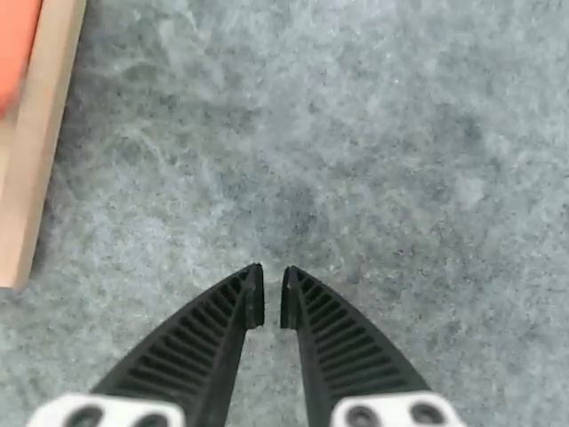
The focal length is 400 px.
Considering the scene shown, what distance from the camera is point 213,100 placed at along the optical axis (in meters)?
0.151

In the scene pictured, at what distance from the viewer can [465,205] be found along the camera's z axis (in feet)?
0.536

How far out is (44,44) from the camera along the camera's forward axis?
0.135 metres

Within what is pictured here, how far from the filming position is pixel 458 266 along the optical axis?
162 mm

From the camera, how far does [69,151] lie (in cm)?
14.4

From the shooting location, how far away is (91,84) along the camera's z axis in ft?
0.479

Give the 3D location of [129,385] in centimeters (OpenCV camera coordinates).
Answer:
(-3.2, 3.4, 7.9)

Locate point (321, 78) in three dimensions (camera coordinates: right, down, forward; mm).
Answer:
(11, -53, 157)

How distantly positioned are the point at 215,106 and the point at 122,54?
38mm

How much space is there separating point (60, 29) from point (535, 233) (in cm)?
19.6

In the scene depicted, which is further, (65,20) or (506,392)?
(506,392)

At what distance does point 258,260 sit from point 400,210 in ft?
0.195

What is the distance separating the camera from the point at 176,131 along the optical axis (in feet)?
0.489

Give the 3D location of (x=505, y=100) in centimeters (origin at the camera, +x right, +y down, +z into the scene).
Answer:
(8.8, -4.7, 16.7)

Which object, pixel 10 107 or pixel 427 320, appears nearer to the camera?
pixel 10 107

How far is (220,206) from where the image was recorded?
0.493 ft

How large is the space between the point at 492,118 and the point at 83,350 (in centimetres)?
18.1

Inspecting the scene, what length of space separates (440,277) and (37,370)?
0.153 metres

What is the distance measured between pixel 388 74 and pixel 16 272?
0.501 feet

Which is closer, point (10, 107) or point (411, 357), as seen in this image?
point (10, 107)

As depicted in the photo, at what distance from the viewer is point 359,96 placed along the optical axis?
0.159m
